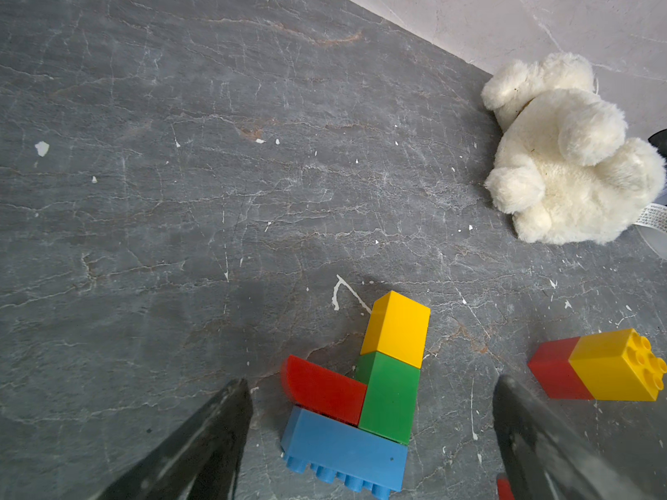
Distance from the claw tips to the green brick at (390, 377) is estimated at 8 cm.
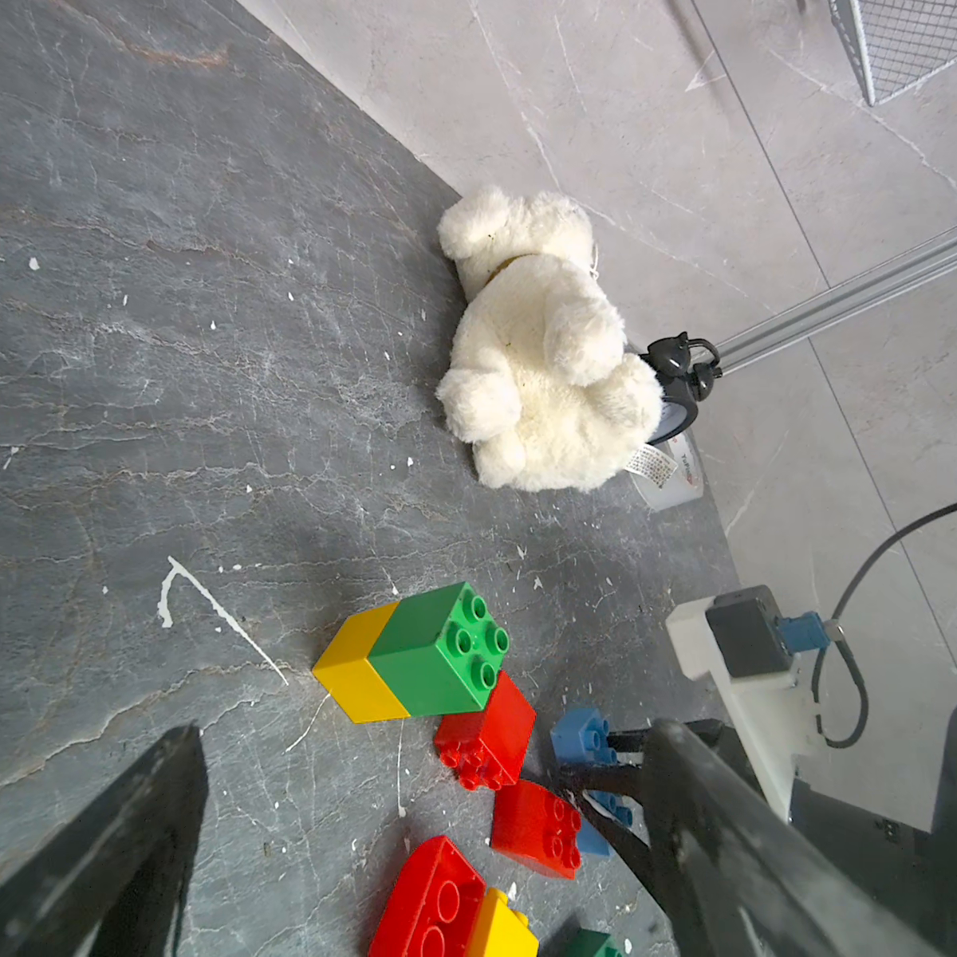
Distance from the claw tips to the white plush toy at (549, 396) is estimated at 29 cm.
